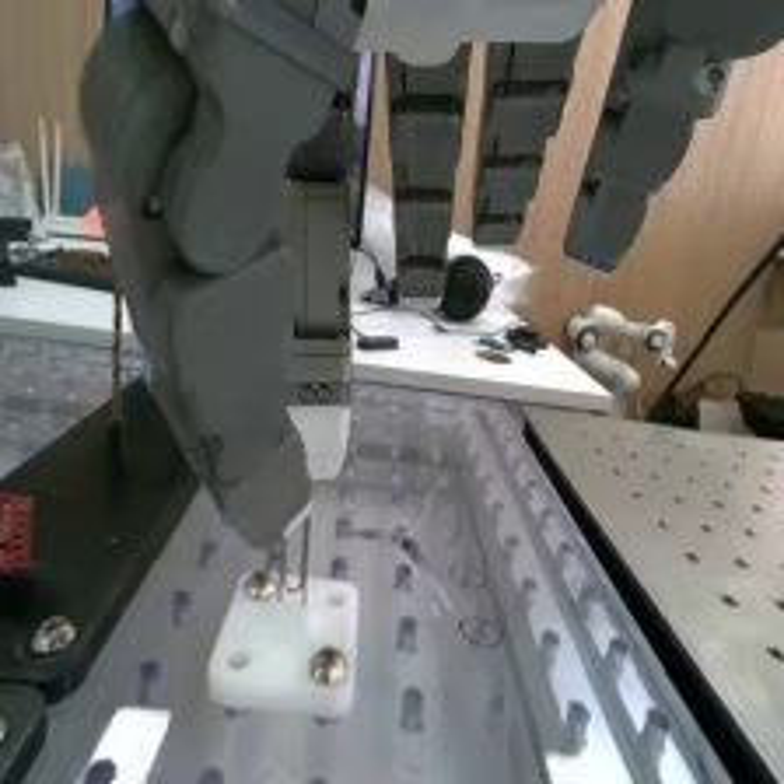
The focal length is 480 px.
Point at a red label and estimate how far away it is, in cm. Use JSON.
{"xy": [15, 509], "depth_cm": 13.6}
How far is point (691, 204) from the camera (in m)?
2.677
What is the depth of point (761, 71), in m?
2.569
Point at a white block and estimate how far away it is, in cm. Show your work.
Location: (264, 656)
Opposite edges: (220, 642), (356, 649)
Size in pixels = √((356 − 220)² + (649 − 642)²) = 136 px
Physical size ≈ 3.8 cm
Depth = focal length × physical size / size in pixels = 480 × 3.8 / 136 = 13.4 cm
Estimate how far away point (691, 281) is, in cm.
276.8
